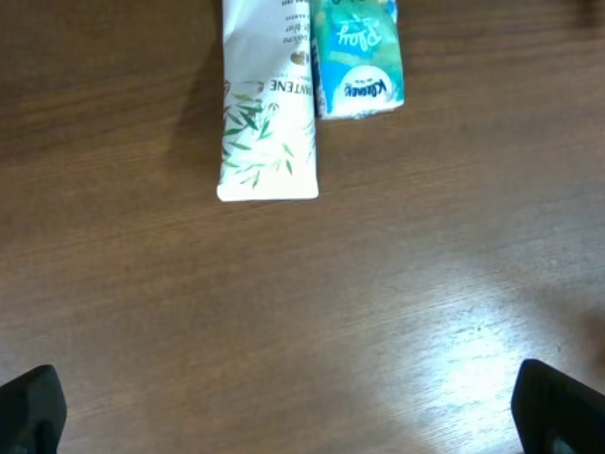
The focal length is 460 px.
What's the length of the vector from the spot at (468, 110) to the spot at (324, 144)?
1: 6.1 cm
2: 11.2 cm
2

From where this photo was taken, how far away is the spot at (302, 63)?
1: 26.0 cm
2: 6.5 cm
3: 13.0 cm
4: 3.3 cm
1

How far from the camera would you say the spot at (108, 332) is?
1: 52.6 cm
2: 29.1 cm
2

Next: the spot at (368, 14) or the spot at (396, 392), which is closer to the camera?
1: the spot at (396, 392)
2: the spot at (368, 14)
2

What depth would a depth sensor at the camera report for the spot at (324, 144)?
1: 31.3 cm
2: 10.3 cm
3: 18.0 cm
1

Estimate the distance that separates the spot at (108, 332) and the spot at (368, 14).
1: 25.9 cm
2: 53.0 cm
1

